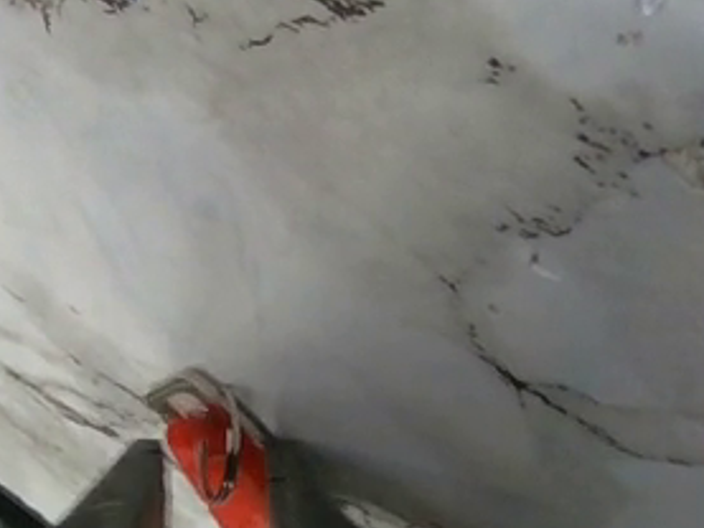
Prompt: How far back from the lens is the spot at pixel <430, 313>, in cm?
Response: 11.0

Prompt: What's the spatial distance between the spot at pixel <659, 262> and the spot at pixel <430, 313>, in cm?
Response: 2.8

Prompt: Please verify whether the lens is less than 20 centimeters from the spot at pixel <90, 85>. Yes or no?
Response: Yes.

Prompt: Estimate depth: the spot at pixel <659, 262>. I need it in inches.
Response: 3.5

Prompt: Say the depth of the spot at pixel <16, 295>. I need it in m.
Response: 0.170

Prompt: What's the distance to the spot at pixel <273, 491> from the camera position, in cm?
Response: 13.6

